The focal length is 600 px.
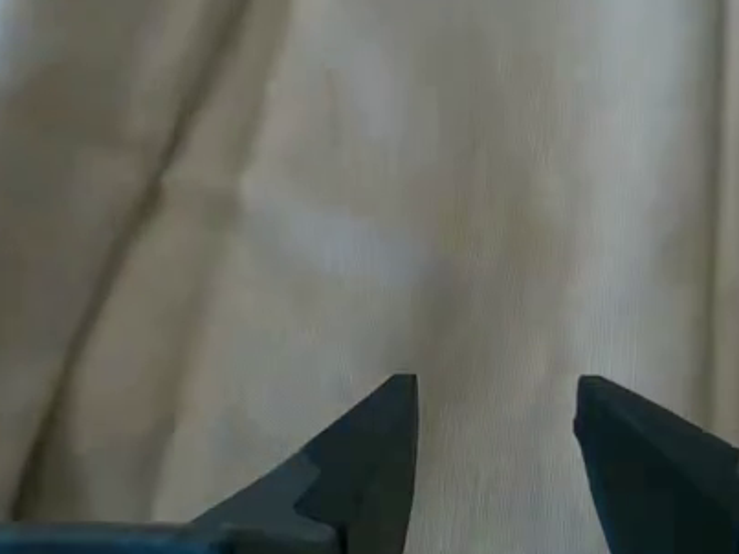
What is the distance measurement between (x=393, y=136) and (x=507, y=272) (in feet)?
0.147

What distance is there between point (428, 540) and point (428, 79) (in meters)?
0.114

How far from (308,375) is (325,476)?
0.227 feet

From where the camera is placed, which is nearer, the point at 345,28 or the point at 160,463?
the point at 160,463

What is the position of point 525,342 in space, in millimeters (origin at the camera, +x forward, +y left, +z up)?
(142, -38, -16)

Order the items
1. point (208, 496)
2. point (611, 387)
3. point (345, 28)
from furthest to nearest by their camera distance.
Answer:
point (345, 28), point (208, 496), point (611, 387)

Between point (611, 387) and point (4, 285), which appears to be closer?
point (611, 387)

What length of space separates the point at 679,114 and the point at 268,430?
0.139 m

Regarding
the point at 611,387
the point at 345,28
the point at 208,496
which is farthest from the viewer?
the point at 345,28

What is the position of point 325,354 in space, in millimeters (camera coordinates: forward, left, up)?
(138, 10, -18)

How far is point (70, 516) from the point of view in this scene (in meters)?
0.128

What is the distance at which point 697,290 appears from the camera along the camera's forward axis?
0.148 metres

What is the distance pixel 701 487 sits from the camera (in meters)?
0.061

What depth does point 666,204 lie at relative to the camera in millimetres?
154

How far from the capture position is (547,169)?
0.153 metres

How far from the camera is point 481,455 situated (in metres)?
0.135

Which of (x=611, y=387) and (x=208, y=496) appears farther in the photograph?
(x=208, y=496)

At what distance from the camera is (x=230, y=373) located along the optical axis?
0.135 meters

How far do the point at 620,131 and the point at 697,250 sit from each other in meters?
0.039

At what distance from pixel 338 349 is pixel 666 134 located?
0.108m

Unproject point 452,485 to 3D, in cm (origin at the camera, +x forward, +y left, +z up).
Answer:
(13.3, -1.9, -4.8)

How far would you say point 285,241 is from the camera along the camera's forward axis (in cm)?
14.4

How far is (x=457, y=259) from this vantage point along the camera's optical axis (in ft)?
0.478
